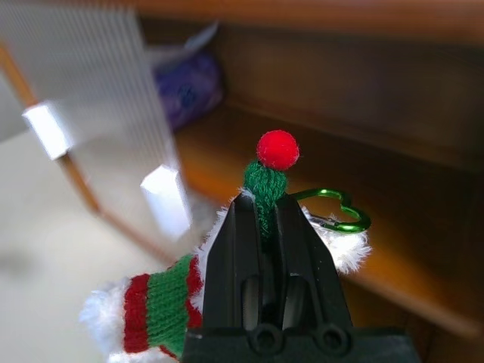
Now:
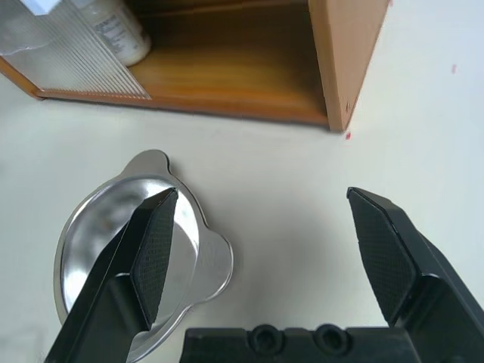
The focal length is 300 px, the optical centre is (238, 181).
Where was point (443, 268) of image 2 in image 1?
on the gripper
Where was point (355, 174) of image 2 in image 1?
out of view
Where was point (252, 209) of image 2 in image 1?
out of view
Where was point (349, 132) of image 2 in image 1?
out of view
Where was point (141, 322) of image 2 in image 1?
on the gripper
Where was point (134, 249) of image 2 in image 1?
on the gripper
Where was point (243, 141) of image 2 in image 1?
out of view
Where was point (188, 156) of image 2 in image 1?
out of view
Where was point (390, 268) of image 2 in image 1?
on the gripper
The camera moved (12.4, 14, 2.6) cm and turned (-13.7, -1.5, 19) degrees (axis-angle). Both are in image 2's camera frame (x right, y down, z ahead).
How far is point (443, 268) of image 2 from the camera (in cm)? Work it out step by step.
Match in image 1: it moves with the camera, so can't triangulate
Depth by eye: about 6.7 cm
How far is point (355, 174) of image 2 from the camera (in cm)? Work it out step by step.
Match in image 1: out of view, so can't triangulate
Depth by eye: about 20.2 cm
